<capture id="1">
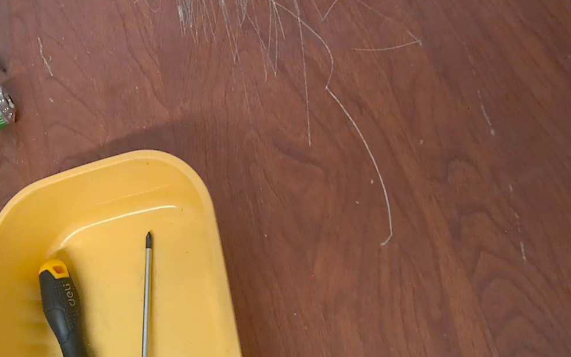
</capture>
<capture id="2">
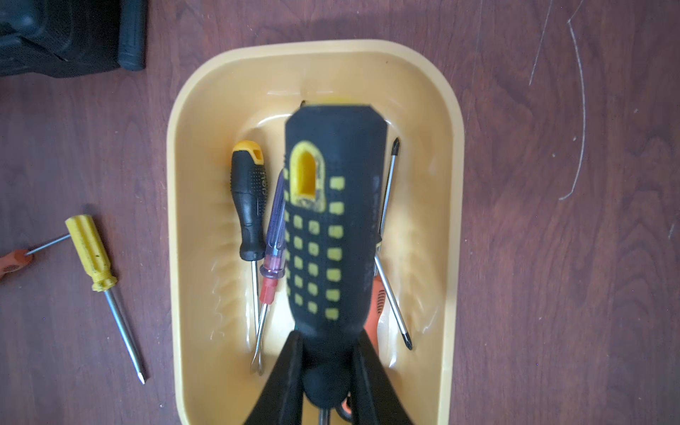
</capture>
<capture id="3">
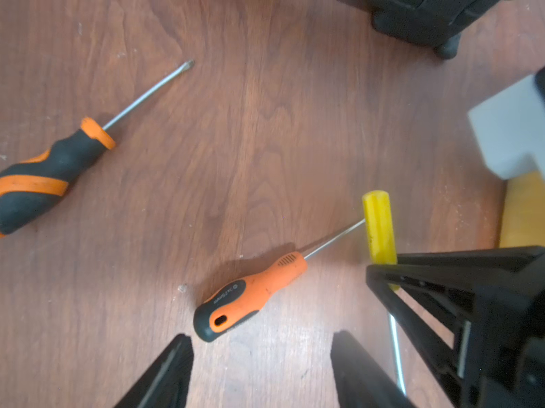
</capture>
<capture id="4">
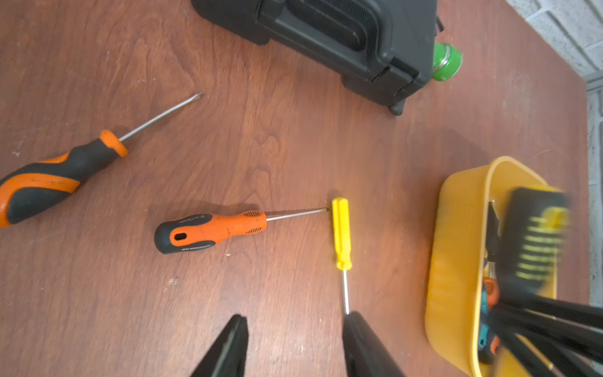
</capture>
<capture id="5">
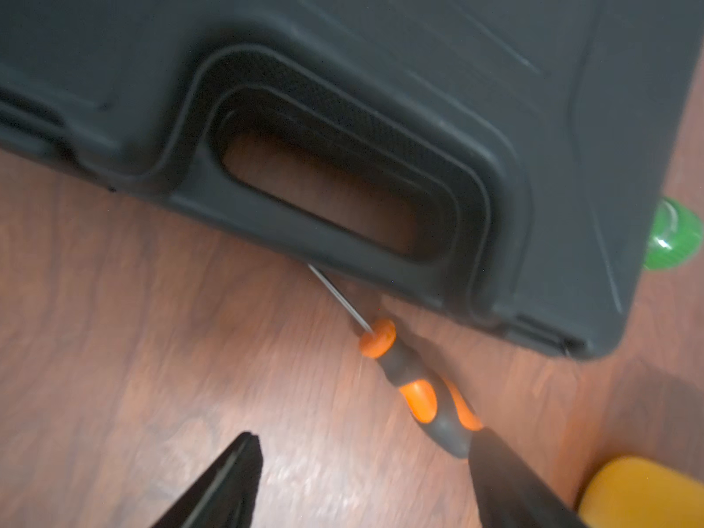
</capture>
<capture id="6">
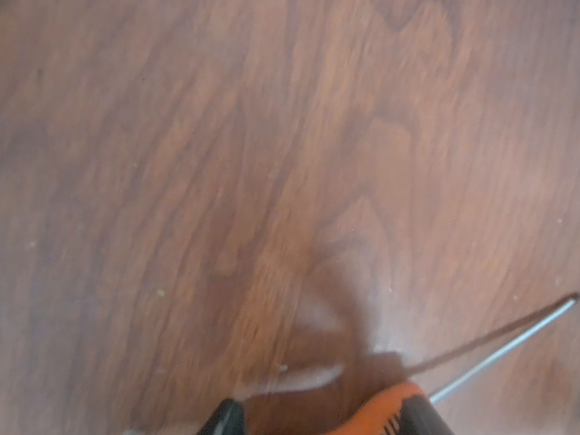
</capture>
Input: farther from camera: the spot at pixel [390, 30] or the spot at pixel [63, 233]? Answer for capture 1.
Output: spot at pixel [390, 30]
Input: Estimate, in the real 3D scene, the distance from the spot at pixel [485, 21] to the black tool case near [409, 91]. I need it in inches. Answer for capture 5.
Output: 1.3
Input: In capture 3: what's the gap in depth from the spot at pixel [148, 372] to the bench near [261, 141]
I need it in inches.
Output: 4.3
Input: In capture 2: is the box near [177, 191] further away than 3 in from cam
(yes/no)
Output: Yes.
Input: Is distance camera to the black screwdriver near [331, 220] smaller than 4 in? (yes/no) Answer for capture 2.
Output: Yes.
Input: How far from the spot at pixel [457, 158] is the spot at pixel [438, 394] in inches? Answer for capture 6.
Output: 3.1
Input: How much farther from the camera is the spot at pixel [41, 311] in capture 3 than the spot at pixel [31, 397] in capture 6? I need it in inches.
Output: 1.5
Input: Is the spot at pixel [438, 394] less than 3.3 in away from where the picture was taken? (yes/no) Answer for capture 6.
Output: No.
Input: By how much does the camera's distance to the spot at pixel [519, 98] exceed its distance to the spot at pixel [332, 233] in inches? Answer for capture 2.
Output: 4.4
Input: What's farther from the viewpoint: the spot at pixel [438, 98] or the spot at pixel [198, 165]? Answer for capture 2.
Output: spot at pixel [198, 165]
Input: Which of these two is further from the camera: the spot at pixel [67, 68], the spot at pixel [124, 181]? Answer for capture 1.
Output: spot at pixel [67, 68]
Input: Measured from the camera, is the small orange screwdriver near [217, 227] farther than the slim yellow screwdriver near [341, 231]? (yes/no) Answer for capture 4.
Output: No.
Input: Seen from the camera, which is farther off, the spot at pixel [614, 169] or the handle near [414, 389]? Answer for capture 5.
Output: handle near [414, 389]
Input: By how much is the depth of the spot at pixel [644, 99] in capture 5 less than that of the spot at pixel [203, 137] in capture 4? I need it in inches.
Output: 3.8
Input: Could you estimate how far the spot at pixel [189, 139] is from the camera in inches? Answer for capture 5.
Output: 3.3
